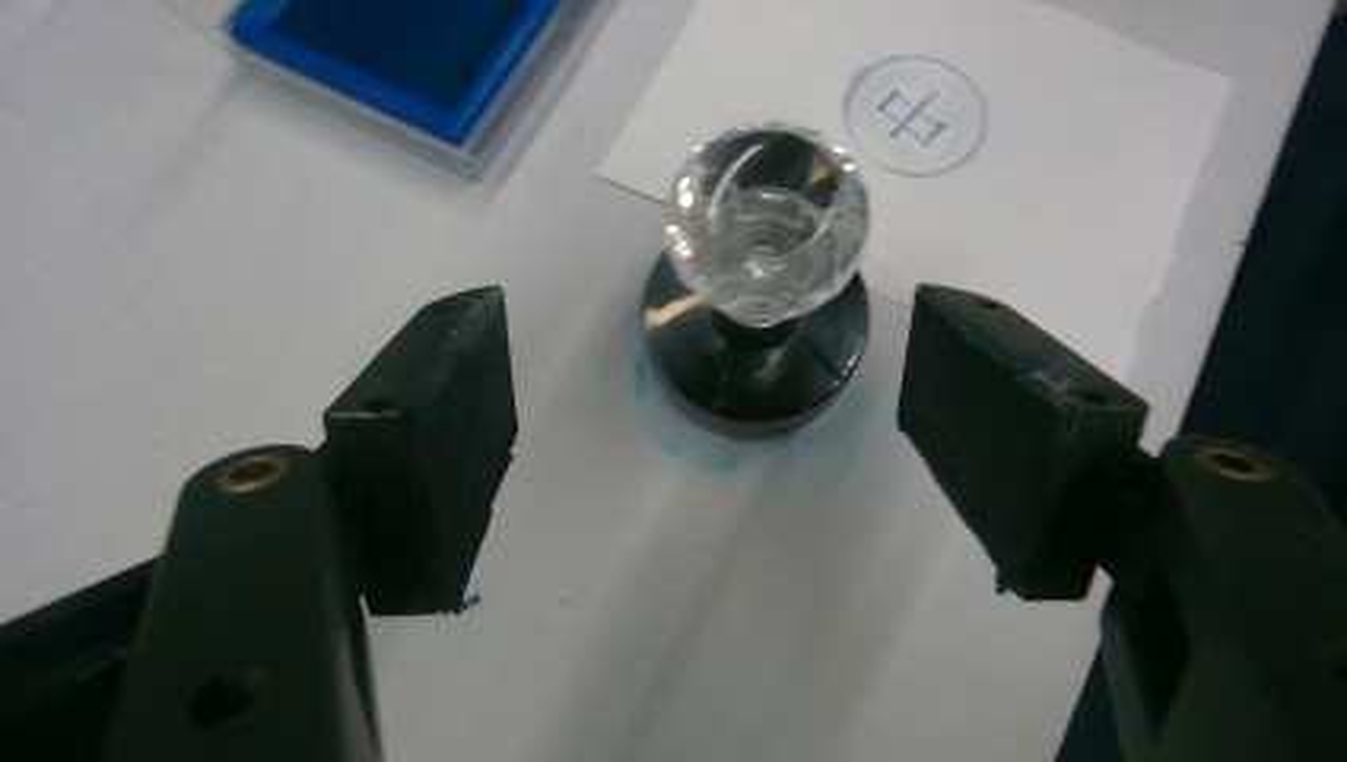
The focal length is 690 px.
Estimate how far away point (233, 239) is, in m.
0.197
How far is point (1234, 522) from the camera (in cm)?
6.5
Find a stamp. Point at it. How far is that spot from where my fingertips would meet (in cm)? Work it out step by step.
Where the fingertips would meet: at (704, 352), depth ≈ 10.8 cm
Stamp: at (913, 109), depth ≈ 19.6 cm
Ahead = object depth − fingertip depth = 19.6 − 10.8 = 8.8 cm
Right of the fingertips ≈ 6.4 cm
Down from the fingertips ≈ -7.3 cm
Total distance = √(ahead² + right² + down²) = √(8.8² + 6.4² + (-7.3)²) = 13.1 cm
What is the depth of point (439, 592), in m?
0.081
